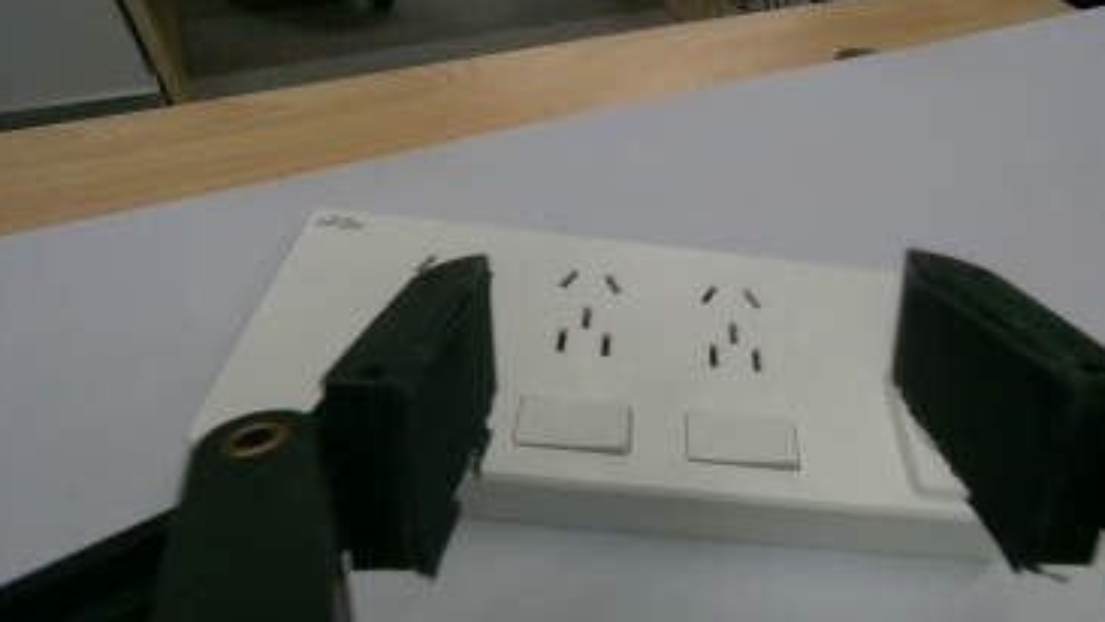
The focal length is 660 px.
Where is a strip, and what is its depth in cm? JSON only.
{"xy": [623, 397], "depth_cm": 17.7}
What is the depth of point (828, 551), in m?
0.180
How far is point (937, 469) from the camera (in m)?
0.172
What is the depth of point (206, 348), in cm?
20.0
